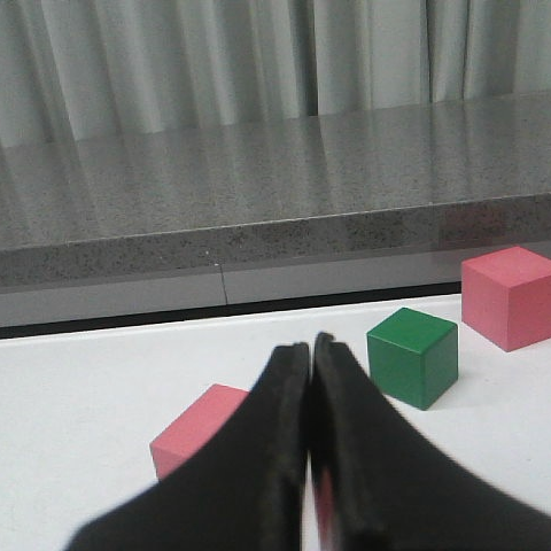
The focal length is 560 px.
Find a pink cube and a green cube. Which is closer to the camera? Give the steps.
Pink cube: at (513, 287), depth ≈ 43.9 cm
Green cube: at (412, 344), depth ≈ 39.6 cm
Compare the depths: 39.6 < 43.9
Closer to the camera: green cube
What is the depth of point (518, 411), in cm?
39.4
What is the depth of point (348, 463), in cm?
7.4
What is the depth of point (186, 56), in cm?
113.2
